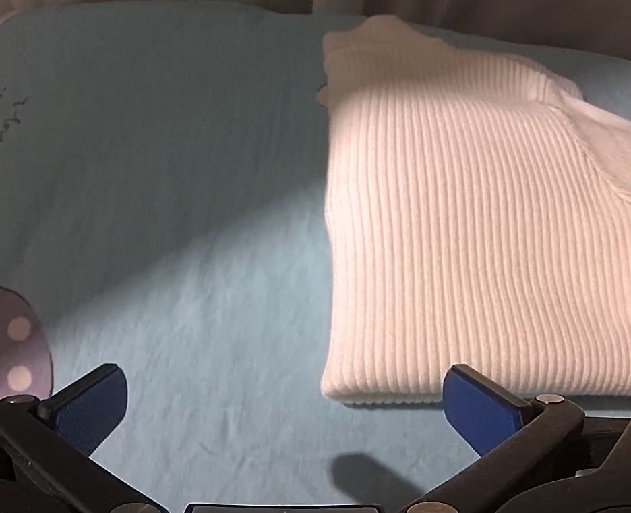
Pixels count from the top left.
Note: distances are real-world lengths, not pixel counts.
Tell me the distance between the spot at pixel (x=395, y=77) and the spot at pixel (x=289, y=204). approx. 0.105 m
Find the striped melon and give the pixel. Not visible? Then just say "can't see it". can't see it
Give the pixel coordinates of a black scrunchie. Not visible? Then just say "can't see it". can't see it
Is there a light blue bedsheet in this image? yes
